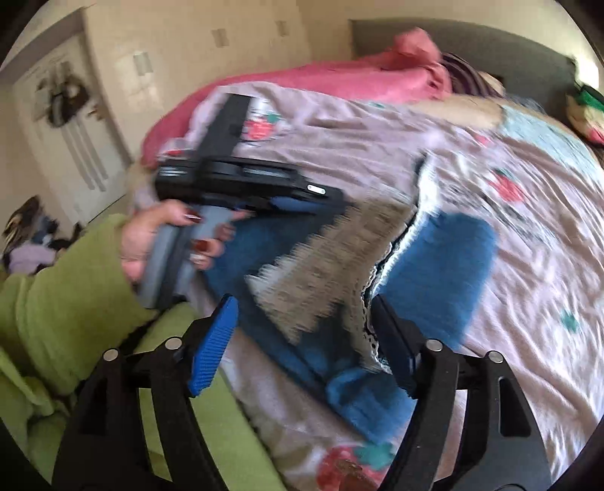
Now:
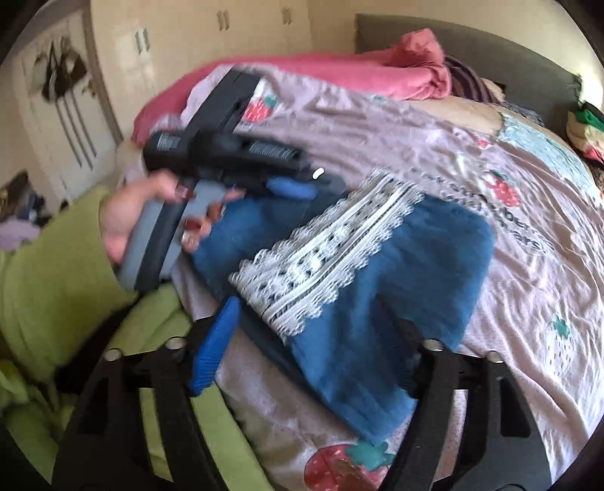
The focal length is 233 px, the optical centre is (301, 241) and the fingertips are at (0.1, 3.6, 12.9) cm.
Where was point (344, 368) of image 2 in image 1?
[348, 371]
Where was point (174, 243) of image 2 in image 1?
[186, 263]
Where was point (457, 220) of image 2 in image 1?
[459, 227]
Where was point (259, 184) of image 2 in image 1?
[265, 204]
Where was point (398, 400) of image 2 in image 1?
[400, 401]
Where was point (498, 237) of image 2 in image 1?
[502, 237]
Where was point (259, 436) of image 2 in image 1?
[273, 441]
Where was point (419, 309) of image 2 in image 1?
[422, 316]
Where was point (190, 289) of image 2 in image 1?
[205, 305]
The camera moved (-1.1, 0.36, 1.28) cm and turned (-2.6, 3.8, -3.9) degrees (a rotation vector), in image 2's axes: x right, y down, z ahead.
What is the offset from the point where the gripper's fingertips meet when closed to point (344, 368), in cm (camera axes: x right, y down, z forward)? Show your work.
In image 1: (348, 371)
Lens distortion: significant, but it mostly cancels in the depth
Corrected for the turn = (348, 371) rotated by (2.6, -3.8, 3.9) degrees = (323, 359)
Parallax in x = 323 - 344 = -21 px
Pixels from centre = 323 - 301 = 22 px
Depth = (focal length × move right - pixels from centre × move ahead) / parallax = (233 × (-1.1) - 22 × 1.28) / (-21) = (-256.3 - 28.16) / (-21) = -284.46 / (-21) = 13.5 cm
Right of the camera ≈ 2.8 cm
Down from the camera ≈ 8.4 cm
From the fingertips = (right, down, depth) - fingertips = (2.8, 8.4, 13.5) - (0.1, 3.6, 12.9) = (2.7, 4.8, 0.6) cm
Between the fingers? no
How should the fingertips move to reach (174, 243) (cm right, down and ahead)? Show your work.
In image 1: (186, 263)
Lens distortion: too large to triangulate
Depth ≈ 17.2 cm
Right of the camera ≈ -10.5 cm
Down from the camera ≈ 0.2 cm
From the fingertips = (right, down, depth) - fingertips = (-10.5, 0.2, 17.2) - (0.1, 3.6, 12.9) = (-10.6, -3.4, 4.3) cm
Between the fingers? no
